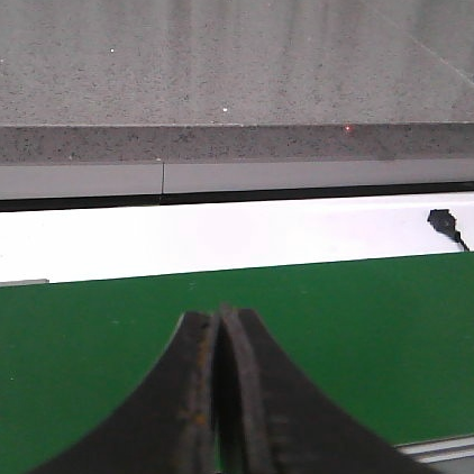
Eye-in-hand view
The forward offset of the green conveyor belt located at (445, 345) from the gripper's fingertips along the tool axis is 8.6 in.
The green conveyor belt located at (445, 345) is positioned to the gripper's right.
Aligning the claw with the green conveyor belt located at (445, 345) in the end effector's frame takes 6.1 in to the right and 5.3 in down.
